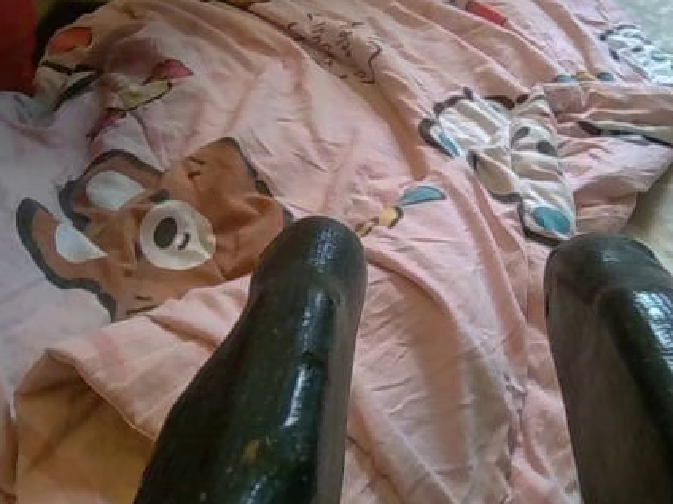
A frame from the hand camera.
(1) How far is the spot at (x=525, y=271) from where the picture was taken? No need to be exact.
Solution: Around 31 cm.
(2) Please tell me the depth of the spot at (x=546, y=135) as seen from the camera. No need to be exact.
Solution: Around 39 cm.
(3) Need the closer of the spot at (x=427, y=345) and the spot at (x=242, y=123) to the camera.
Solution: The spot at (x=427, y=345).
(4) Ranking the spot at (x=494, y=245) and the spot at (x=131, y=31) by distance from the camera, which comes out farther?
Solution: The spot at (x=131, y=31).
(5) Give me the direct distance from the spot at (x=242, y=123) to the spot at (x=546, y=135). No need to be exact.
Solution: Around 19 cm.
(6) what is distance between the spot at (x=494, y=245) and the spot at (x=131, y=31)
No need to be exact.
Solution: Around 35 cm.
(7) If I'm looking through this camera, how far away is the spot at (x=271, y=24)? No need to be exact.
Solution: Around 54 cm.
